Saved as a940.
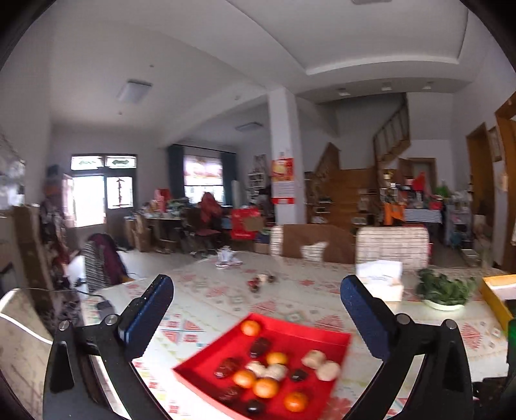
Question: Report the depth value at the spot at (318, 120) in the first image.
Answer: 13.1 ft

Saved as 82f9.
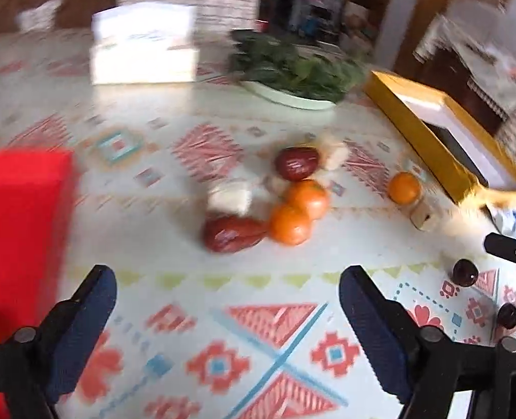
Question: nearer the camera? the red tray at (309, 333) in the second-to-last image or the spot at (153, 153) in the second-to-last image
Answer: The red tray at (309, 333) in the second-to-last image

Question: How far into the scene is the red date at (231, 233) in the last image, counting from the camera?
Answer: 0.7 ft

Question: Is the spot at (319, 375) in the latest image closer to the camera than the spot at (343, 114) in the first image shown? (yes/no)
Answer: Yes

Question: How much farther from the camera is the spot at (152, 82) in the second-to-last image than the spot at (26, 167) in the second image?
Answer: 7.5 ft

